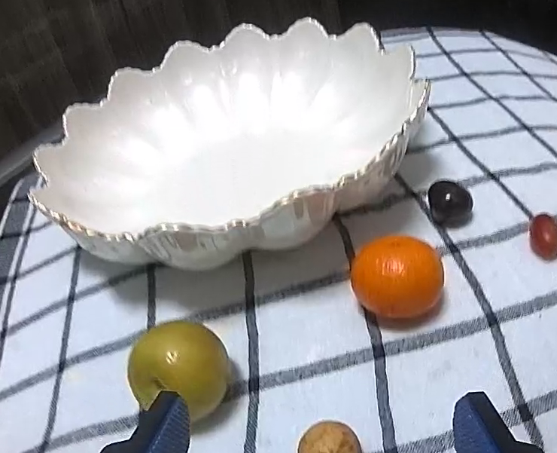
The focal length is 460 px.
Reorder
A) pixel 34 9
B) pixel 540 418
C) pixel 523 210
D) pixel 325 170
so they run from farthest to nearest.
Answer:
pixel 34 9, pixel 325 170, pixel 523 210, pixel 540 418

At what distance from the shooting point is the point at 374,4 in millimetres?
776

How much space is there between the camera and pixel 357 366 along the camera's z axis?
0.695ft

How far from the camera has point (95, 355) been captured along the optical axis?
0.821ft

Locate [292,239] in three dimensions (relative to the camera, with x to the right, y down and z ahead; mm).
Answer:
(7, 7, 239)

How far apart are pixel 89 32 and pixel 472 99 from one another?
571mm

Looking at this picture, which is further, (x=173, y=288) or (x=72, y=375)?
(x=173, y=288)

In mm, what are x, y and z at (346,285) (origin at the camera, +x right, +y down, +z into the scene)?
(37, 32, 251)

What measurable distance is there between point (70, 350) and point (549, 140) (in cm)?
36.6

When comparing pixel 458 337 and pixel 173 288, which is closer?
pixel 458 337

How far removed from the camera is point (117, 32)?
66.8 cm

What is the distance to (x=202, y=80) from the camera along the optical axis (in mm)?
417

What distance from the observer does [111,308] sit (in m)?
0.275

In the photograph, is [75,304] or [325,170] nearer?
[75,304]

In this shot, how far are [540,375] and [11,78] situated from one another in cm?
73.2

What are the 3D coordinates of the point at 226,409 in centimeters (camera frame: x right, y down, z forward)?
(-2.6, 8.7, 20.9)

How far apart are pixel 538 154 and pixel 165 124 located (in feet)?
1.020

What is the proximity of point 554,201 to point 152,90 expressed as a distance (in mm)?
343

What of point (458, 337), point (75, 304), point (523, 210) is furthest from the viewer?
point (75, 304)

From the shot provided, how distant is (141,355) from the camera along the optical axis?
0.629 ft

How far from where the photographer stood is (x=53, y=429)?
21.5 centimetres

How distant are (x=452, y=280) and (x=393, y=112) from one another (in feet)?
0.440

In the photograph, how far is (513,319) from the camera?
0.208m
